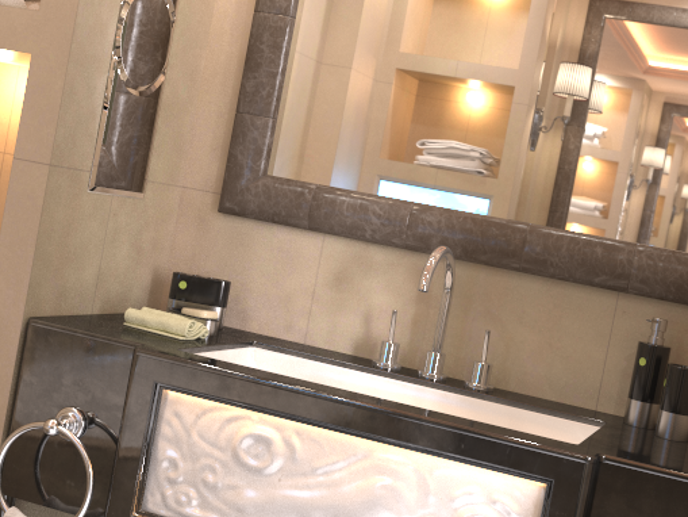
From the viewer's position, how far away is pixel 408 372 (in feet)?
7.95

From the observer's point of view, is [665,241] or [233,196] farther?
[233,196]

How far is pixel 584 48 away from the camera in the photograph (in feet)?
7.77

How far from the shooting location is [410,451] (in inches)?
77.1

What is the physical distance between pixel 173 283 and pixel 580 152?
89 centimetres

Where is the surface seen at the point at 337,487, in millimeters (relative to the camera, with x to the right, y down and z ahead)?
(-11, 382, 2003)

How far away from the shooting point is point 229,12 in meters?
2.67

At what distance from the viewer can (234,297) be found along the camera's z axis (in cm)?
265

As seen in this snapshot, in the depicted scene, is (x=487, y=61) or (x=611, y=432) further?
(x=487, y=61)

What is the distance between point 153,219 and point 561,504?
1168mm

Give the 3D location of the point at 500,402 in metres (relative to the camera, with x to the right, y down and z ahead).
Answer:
(0.30, 0.28, 2.30)

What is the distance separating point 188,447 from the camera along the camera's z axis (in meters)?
2.10

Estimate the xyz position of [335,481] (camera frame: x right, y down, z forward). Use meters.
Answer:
(-0.01, 0.37, 2.00)

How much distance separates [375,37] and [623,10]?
1.71 ft

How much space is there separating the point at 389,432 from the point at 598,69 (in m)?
0.89

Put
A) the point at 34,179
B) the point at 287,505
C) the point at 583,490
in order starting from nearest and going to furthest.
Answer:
the point at 583,490 → the point at 287,505 → the point at 34,179

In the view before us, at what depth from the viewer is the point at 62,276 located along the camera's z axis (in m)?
2.34

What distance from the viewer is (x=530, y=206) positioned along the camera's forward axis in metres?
2.40

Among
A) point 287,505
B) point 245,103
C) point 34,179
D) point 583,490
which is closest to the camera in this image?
point 583,490

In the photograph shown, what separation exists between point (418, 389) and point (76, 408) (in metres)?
0.65

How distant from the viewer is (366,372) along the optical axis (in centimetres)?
240

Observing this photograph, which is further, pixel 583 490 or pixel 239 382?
pixel 239 382

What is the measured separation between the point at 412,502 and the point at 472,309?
60 cm
